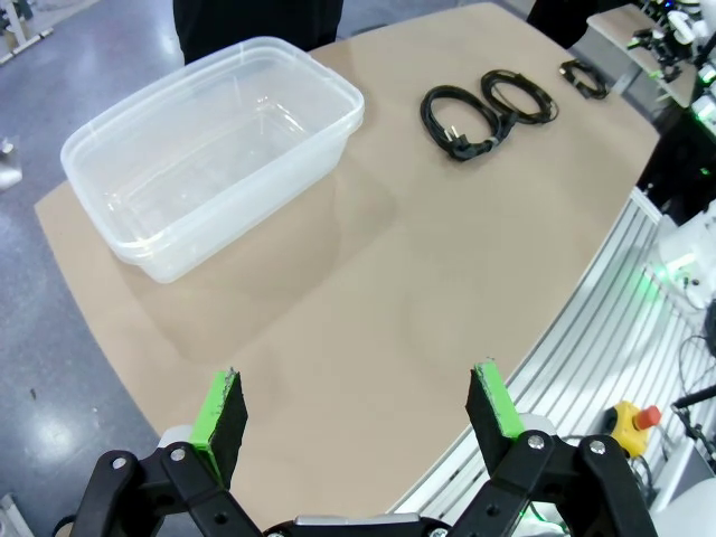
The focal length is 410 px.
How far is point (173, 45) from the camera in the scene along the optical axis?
1923 millimetres

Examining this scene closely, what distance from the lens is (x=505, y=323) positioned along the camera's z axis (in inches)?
19.19

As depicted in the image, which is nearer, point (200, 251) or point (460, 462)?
point (200, 251)

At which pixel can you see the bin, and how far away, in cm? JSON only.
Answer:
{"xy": [214, 151], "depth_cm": 51.5}

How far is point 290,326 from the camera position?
1.447 ft

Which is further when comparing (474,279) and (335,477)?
(474,279)

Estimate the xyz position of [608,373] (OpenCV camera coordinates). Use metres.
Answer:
(0.472, 0.184, 0.646)

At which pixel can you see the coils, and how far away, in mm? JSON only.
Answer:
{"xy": [461, 118], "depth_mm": 642}

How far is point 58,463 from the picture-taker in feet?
3.333

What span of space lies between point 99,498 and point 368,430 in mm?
360

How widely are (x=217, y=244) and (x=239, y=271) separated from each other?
0.041 m

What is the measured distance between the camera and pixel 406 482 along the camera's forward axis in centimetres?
38.7

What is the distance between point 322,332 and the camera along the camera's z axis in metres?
0.444

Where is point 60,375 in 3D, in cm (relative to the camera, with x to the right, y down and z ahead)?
(-106.4, 35.9, 115.3)

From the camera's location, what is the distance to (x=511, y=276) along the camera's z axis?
0.520 m

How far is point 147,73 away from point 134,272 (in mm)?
1952

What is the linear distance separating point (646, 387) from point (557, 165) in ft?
1.570

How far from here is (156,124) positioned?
0.458 metres

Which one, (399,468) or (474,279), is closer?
(399,468)
